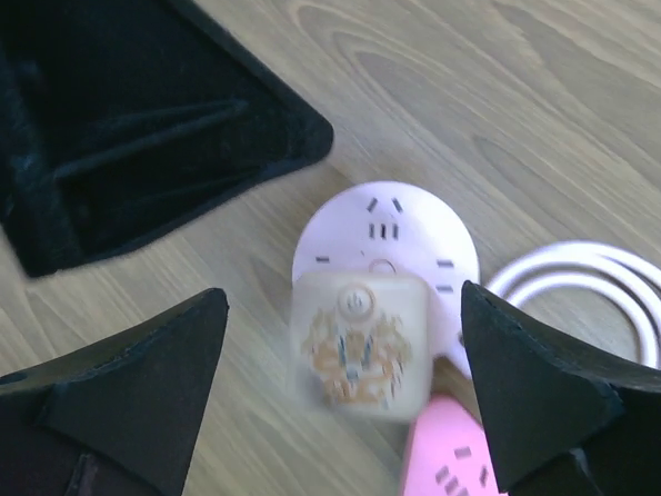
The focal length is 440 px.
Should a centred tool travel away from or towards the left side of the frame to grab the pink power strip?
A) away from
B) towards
A

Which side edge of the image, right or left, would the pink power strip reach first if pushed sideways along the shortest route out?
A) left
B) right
B

